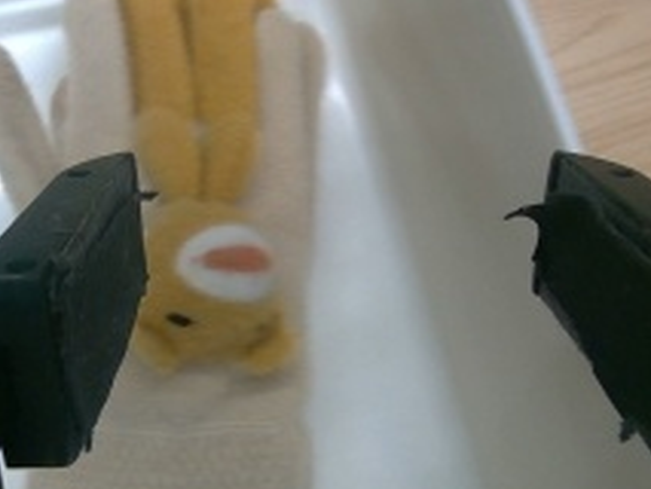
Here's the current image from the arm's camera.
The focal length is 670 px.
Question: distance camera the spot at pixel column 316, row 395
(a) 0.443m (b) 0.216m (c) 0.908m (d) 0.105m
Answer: b

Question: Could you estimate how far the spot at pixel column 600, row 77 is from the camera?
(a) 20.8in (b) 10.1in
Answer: b

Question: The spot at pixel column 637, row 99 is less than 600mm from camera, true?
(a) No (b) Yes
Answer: b

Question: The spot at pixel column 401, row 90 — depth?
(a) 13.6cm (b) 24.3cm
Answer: b

